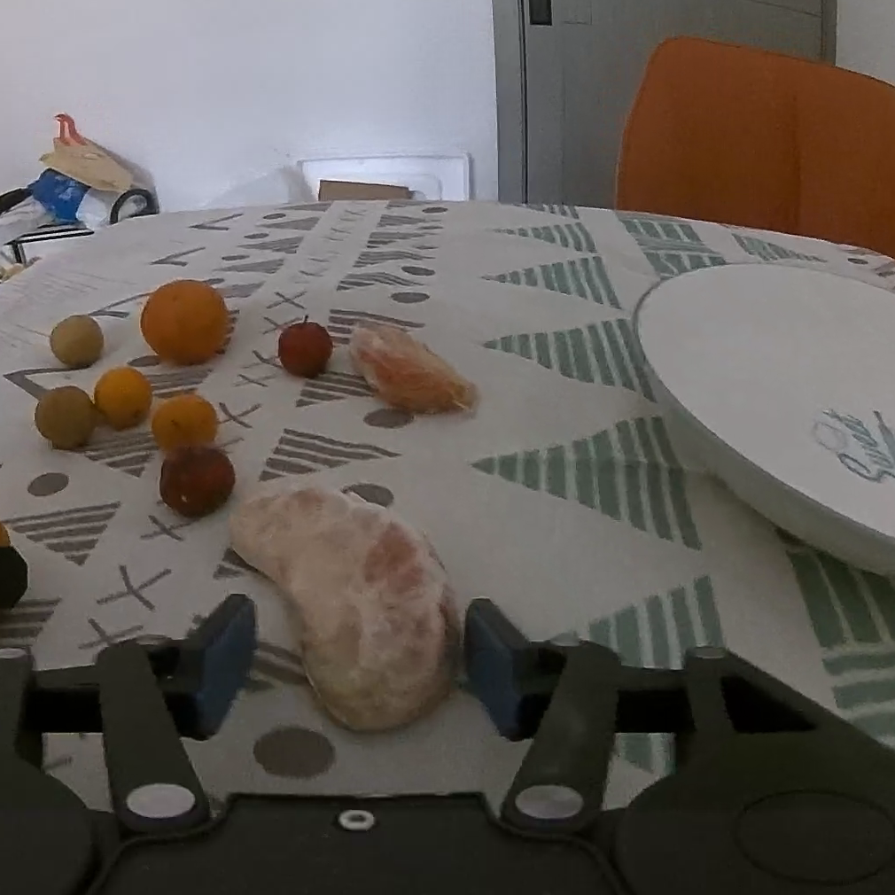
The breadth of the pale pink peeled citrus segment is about 4cm.
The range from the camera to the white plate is 23cm.
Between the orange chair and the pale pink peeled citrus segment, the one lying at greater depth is the orange chair.
